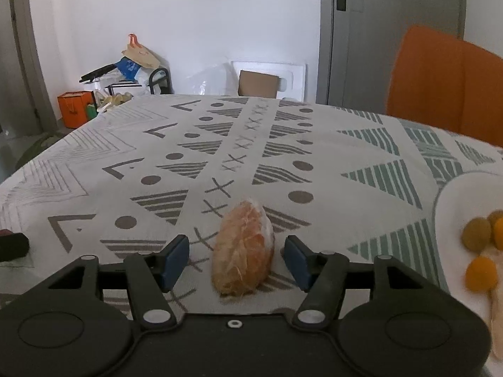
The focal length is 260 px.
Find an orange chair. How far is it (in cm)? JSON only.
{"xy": [449, 86], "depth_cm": 44.8}
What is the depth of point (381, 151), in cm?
25.5
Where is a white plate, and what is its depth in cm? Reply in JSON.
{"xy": [449, 199], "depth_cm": 14.5}
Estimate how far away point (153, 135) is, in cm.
31.3
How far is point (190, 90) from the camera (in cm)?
155.8
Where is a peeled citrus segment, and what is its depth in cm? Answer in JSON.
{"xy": [244, 250], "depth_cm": 13.8}
